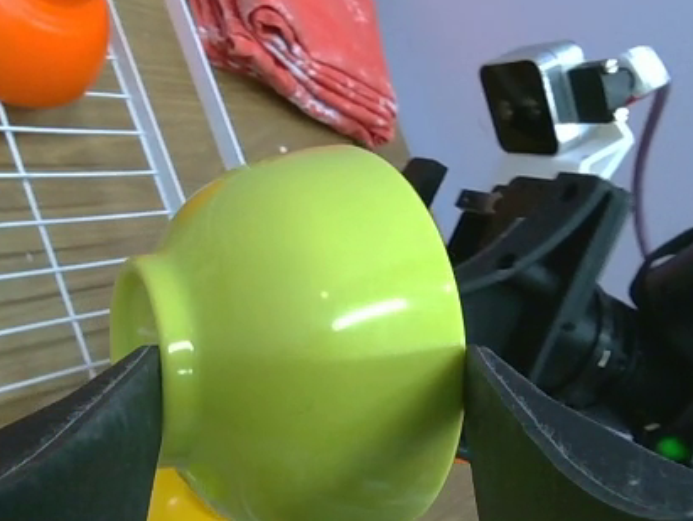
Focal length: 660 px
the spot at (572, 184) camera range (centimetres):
22.1
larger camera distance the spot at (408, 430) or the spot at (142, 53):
spot at (142, 53)
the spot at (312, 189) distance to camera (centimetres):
15.4
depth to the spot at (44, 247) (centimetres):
38.4
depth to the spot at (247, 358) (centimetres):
13.9
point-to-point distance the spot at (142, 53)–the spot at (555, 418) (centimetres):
47.9
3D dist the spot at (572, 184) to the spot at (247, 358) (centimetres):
13.5
